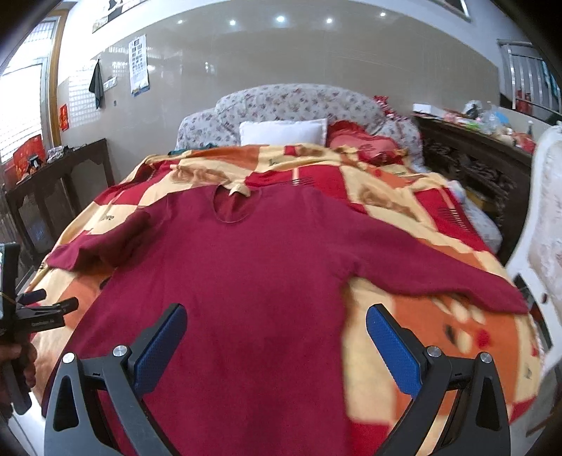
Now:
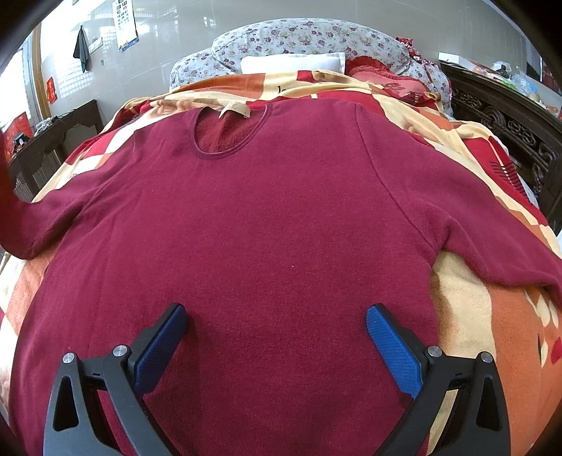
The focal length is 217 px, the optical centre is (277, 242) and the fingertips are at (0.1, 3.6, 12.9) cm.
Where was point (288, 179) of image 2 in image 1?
[271, 240]
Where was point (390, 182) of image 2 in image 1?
[327, 241]
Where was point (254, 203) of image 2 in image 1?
[251, 254]
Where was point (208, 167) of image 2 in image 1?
[224, 230]
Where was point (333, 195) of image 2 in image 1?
[295, 249]
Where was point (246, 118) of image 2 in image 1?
[247, 197]
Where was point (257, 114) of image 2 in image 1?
[255, 194]
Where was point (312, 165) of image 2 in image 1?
[286, 231]
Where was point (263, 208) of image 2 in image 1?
[256, 258]
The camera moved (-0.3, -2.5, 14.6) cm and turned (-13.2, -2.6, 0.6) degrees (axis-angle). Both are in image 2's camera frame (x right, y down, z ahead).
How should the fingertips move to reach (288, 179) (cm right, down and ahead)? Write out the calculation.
In image 1: (271, 240)
Lens distortion: too large to triangulate
Depth by eye ≈ 16.6 cm
Right of the camera = (x - centre x) * depth / focal length = (288 - 277) * 16.6 / 217 = 0.8 cm
Down from the camera = (y - centre y) * depth / focal length = (179 - 242) * 16.6 / 217 = -4.8 cm
Offset = (right, down, depth) - fingertips = (0.8, -4.8, 16.6) - (0.1, 3.6, 12.9) = (0.7, -8.4, 3.7) cm
Between the fingers? no
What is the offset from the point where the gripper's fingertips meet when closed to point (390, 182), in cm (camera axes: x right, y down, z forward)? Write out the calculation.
In image 1: (327, 241)
Lens distortion: too large to triangulate
Depth by eye ≈ 14.8 cm
Right of the camera ≈ 8.9 cm
Down from the camera ≈ -4.6 cm
Offset = (right, down, depth) - fingertips = (8.9, -4.6, 14.8) - (0.1, 3.6, 12.9) = (8.8, -8.2, 1.9) cm
Between the fingers? no
